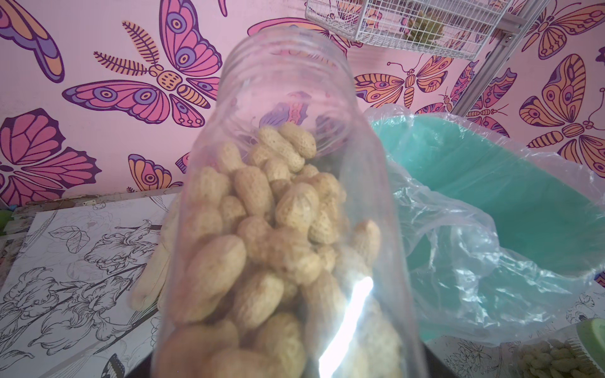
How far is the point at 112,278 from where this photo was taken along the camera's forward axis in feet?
1.058

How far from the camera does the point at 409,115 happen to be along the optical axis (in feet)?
0.961

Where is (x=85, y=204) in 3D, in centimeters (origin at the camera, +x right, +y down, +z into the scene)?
(-39.8, 3.5, 40.8)

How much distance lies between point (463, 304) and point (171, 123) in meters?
0.475

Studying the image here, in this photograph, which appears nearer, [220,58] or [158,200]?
[220,58]

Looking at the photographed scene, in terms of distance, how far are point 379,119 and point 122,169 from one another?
481 millimetres

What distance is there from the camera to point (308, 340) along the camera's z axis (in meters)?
0.040

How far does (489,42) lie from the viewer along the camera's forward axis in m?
0.614

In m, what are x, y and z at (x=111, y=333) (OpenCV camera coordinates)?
(-0.236, 0.182, 0.277)

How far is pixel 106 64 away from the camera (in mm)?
318

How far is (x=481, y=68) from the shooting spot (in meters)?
0.665

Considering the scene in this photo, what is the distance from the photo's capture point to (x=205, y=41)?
351 mm

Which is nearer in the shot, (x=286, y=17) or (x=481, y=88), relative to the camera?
(x=286, y=17)

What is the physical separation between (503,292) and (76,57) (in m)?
0.527

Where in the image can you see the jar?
[288,202]

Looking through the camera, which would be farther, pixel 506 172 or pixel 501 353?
pixel 501 353

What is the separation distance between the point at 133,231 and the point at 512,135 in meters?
1.006

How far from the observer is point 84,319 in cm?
28.2
